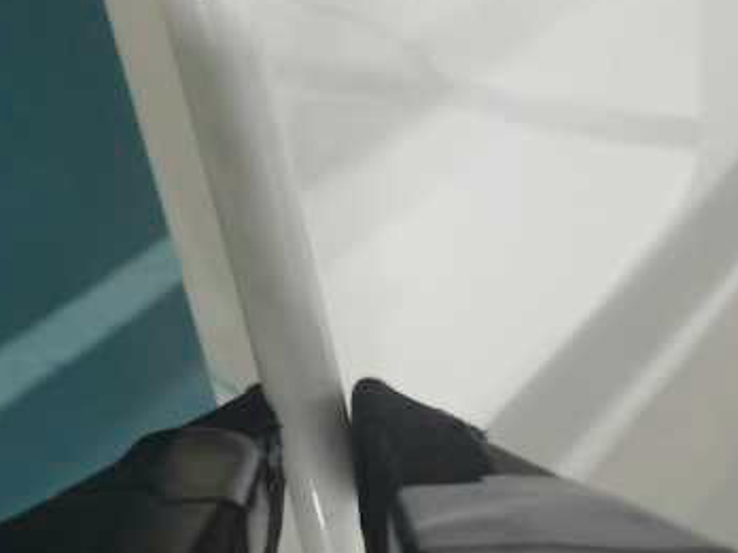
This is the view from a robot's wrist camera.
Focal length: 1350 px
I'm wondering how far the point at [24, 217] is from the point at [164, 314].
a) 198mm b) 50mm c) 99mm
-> b) 50mm
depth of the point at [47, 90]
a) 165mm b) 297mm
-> b) 297mm
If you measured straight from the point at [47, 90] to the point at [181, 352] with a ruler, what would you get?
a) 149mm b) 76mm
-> b) 76mm
